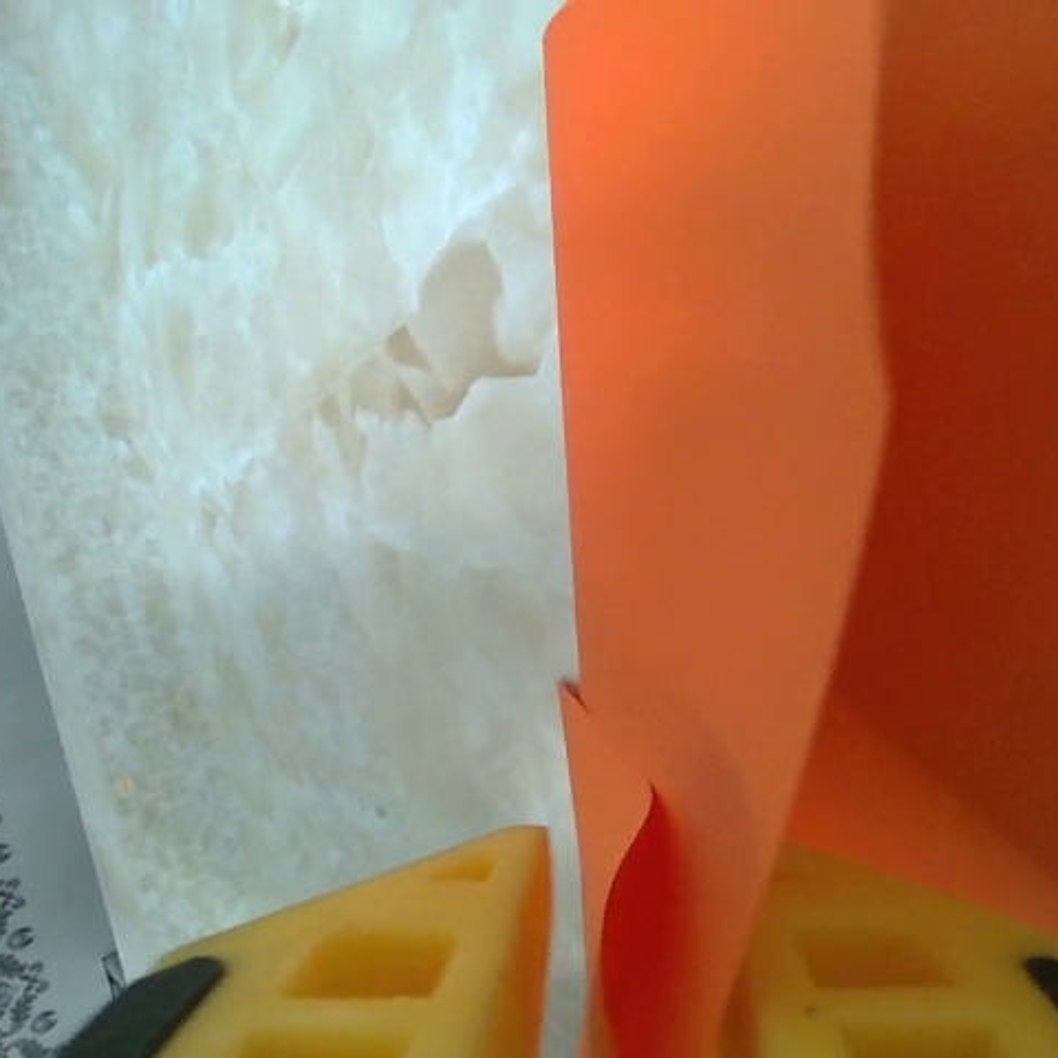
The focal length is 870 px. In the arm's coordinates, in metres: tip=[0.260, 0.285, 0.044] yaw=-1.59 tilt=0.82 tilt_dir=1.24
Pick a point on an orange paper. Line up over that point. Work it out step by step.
Orange paper: pixel (1026, 230)
Going straight down, the gripper lands at: (775, 778)
Error right in the image ≈ 0.025 m
Error up in the image ≈ 0.065 m
Image right, in the arm's axes = (cos(yaw), sin(yaw)) = (cos(-1.59), sin(-1.59)) = (-0.019, -1.000)
Image up, in the arm's axes = (-sin(yaw), cos(yaw)) = (1.000, -0.019)
Move = error right * image right + error up * image up = 0.025 * (-0.019, -1.000) + 0.065 * (1.000, -0.019) = (0.065, -0.026) m
Target = tip + move = (0.260, 0.285) + (0.065, -0.026) = (0.325, 0.259) m
Distance to move = sqrt(0.065^2 + (-0.026)^2) = 0.070 m
Lined up to begin with (within 0.02 m)? 0.070 >= 0.02, so no
